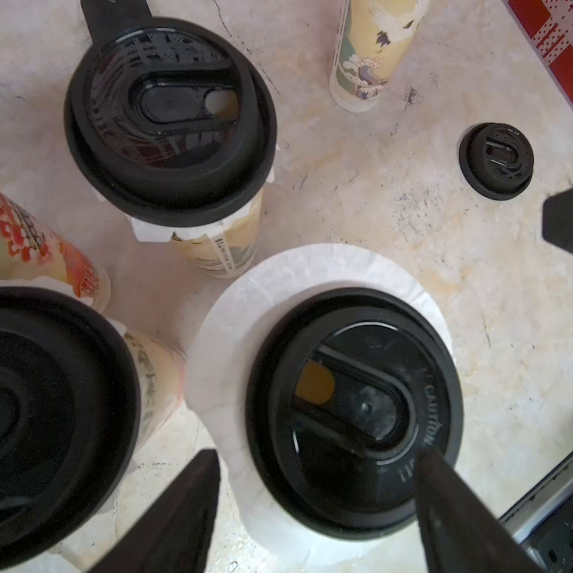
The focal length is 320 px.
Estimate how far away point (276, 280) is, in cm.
13.0
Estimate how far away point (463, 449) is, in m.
0.312
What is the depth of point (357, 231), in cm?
33.8
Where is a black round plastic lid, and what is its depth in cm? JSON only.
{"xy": [496, 152], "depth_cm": 36.5}
